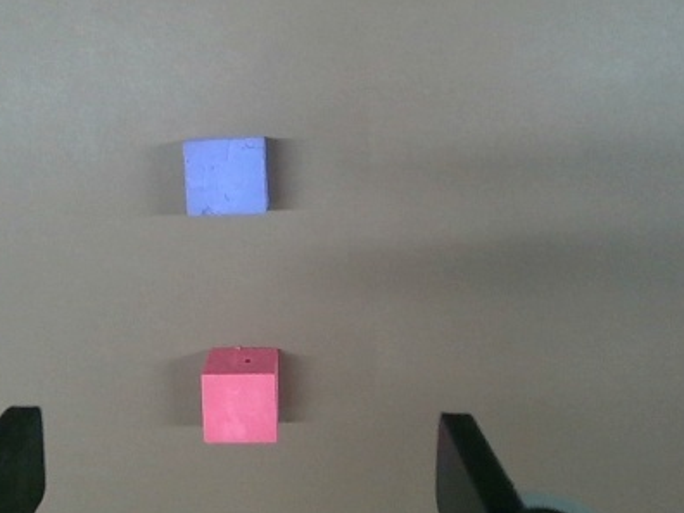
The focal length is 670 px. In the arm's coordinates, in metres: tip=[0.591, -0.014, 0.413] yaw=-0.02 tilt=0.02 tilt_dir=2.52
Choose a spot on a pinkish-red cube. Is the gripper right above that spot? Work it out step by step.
Pinkish-red cube: pixel (237, 375)
Going straight down, the gripper lands at: (280, 232)
Offset right in the image ≈ -0.035 m
Offset up in the image ≈ -0.109 m
Image right, in the arm's axes = (cos(yaw), sin(yaw)) = (cos(-0.02), sin(-0.02)) = (1.000, -0.020)
Image up, in the arm's axes = (-sin(yaw), cos(yaw)) = (0.020, 1.000)
Move = offset right * image right + offset up * image up = -0.035 * (1.000, -0.020) + (-0.109) * (0.020, 1.000) = (-0.037, -0.108) m
New position = tip + move = (0.591, -0.014) + (-0.037, -0.108) = (0.554, -0.122) m
Distance to move = sqrt((-0.037)^2 + (-0.108)^2) = 0.114 m
Lined up (within 0.02 m)? 0.114 >= 0.02, so no
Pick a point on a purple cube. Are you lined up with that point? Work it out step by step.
Purple cube: pixel (227, 168)
Going straight down, the gripper lands at: (280, 232)
Offset right in the image ≈ -0.038 m
Offset up in the image ≈ 0.057 m
Image right, in the arm's axes = (cos(yaw), sin(yaw)) = (cos(-0.02), sin(-0.02)) = (1.000, -0.020)
Image up, in the arm's axes = (-sin(yaw), cos(yaw)) = (0.020, 1.000)
Move = offset right * image right + offset up * image up = -0.038 * (1.000, -0.020) + 0.057 * (0.020, 1.000) = (-0.037, 0.058) m
New position = tip + move = (0.591, -0.014) + (-0.037, 0.058) = (0.554, 0.044) m
Distance to move = sqrt((-0.037)^2 + 0.058^2) = 0.069 m
Lined up (within 0.02 m)? 0.069 >= 0.02, so no
